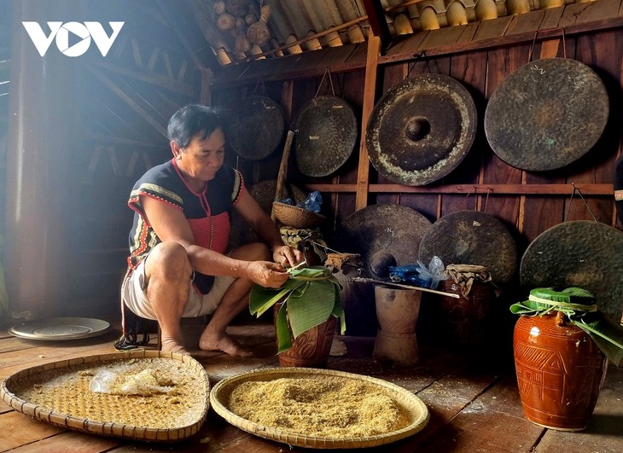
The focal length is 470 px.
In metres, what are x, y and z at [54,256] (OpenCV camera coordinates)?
(-1.59, 0.19, 2.91)

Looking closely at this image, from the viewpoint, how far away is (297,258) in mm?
2334

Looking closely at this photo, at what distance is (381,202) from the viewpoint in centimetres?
344

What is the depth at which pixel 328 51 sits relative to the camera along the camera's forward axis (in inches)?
150

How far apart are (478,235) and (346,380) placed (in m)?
1.55

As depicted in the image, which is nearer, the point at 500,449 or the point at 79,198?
the point at 500,449

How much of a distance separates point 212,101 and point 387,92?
5.73 feet

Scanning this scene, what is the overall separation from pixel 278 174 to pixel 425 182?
1.24m

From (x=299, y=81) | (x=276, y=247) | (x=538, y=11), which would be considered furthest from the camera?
(x=299, y=81)

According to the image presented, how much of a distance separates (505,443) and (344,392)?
21.4 inches

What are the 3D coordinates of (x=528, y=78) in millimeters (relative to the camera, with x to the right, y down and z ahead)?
(1324, -900, 2865)

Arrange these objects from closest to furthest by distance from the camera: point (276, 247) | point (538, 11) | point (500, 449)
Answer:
point (500, 449) → point (276, 247) → point (538, 11)

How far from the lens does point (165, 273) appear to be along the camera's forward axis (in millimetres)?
2078

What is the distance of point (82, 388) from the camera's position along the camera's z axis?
162 centimetres

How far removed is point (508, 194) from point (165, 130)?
107 inches

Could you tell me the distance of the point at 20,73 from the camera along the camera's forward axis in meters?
2.79

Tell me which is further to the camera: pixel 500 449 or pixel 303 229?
pixel 303 229

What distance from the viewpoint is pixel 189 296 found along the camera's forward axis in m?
2.35

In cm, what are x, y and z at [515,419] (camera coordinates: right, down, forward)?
(72, 69, 167)

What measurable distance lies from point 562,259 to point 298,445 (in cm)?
206

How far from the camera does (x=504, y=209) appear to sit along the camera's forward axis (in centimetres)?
299

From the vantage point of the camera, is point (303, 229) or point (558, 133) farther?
point (303, 229)

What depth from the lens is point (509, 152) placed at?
287 cm
